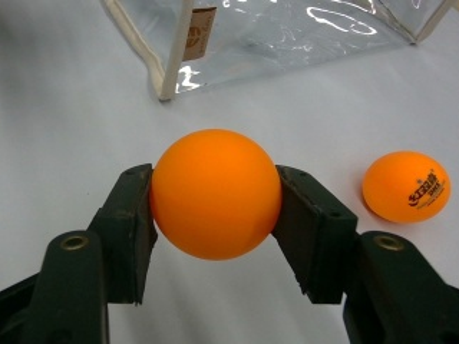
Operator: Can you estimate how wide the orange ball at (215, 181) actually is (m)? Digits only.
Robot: 0.033
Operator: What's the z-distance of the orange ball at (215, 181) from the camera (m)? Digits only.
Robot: 0.072
